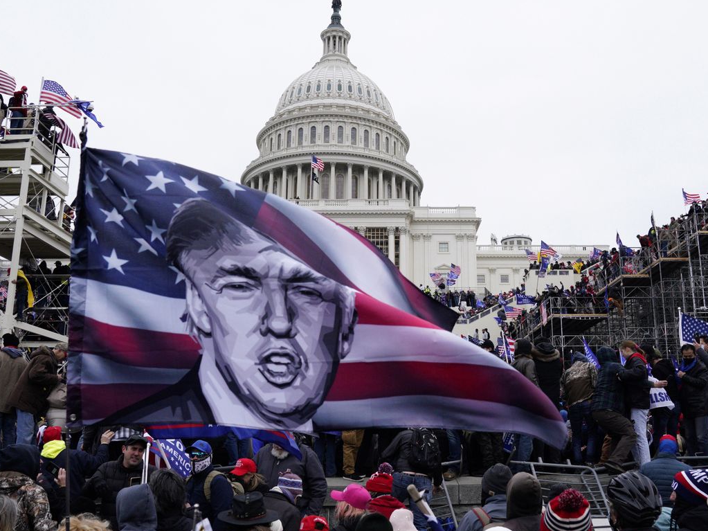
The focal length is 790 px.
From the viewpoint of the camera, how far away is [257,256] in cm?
488

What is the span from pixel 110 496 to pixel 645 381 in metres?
6.24

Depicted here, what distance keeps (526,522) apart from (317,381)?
1.57m

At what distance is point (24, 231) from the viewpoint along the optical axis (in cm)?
2041

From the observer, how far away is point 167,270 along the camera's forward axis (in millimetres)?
4807

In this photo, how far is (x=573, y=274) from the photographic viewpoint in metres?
67.2

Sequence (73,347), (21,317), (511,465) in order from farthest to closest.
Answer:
(21,317) → (511,465) → (73,347)

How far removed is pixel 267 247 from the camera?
4927 millimetres

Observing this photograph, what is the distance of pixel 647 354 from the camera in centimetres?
1107

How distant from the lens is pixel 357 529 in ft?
14.5

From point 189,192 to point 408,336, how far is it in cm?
167

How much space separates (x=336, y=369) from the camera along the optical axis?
459cm

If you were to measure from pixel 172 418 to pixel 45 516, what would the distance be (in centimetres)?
137

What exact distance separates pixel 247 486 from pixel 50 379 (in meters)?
4.00

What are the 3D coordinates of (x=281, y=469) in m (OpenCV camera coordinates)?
(-0.68, 1.91, 7.43)

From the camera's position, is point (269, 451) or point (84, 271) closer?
point (84, 271)

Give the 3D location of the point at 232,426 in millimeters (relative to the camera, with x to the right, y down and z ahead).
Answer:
(-698, 924, 4545)

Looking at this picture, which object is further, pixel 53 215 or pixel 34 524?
pixel 53 215

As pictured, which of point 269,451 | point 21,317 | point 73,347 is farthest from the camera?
point 21,317

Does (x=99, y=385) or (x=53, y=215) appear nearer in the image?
(x=99, y=385)

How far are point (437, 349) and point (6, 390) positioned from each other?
274 inches

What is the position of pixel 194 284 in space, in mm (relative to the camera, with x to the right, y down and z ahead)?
(-969, 113, 4795)

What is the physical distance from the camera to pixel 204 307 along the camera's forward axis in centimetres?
474
